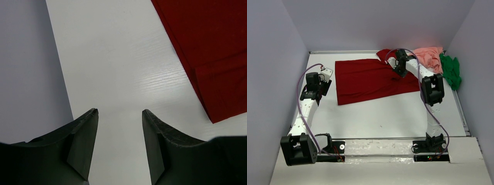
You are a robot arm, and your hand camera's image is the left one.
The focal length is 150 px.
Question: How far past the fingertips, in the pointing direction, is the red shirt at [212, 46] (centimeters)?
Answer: 12.1 cm

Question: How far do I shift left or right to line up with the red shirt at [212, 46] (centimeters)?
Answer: right 14.3 cm

